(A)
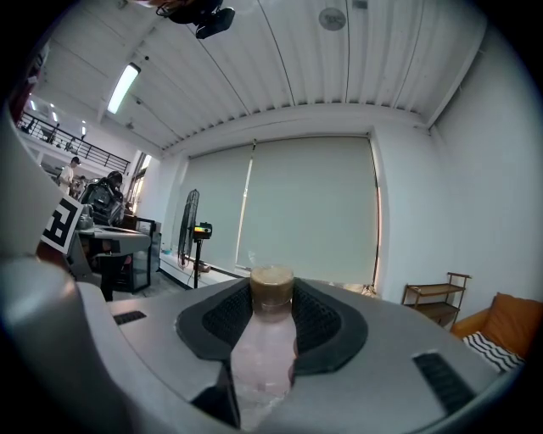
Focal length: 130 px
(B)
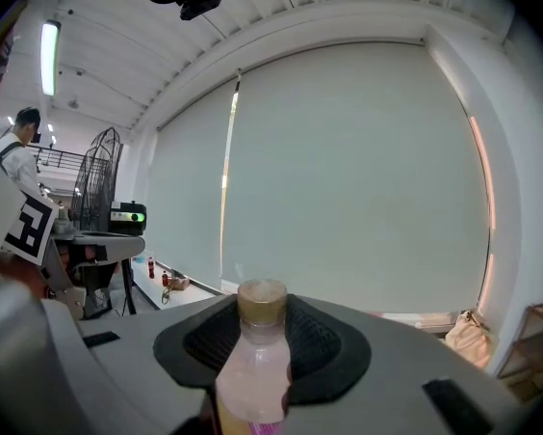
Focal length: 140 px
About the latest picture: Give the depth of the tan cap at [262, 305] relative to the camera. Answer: roughly 0.09 m
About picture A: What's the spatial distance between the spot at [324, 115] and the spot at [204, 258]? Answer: roughly 2.77 m
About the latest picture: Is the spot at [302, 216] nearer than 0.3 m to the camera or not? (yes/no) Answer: no
